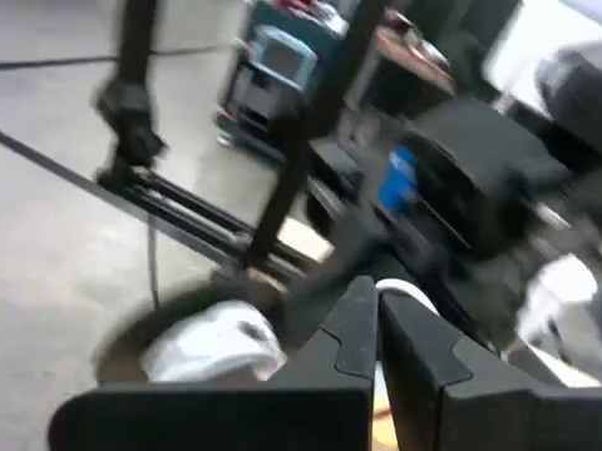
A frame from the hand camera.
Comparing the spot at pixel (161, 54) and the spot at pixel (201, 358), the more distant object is the spot at pixel (161, 54).
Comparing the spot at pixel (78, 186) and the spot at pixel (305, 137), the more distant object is the spot at pixel (78, 186).
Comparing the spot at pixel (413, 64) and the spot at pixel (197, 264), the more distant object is the spot at pixel (413, 64).
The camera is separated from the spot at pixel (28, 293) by 1.31 m.
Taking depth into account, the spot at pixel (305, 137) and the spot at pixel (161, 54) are 3.26 m apart.
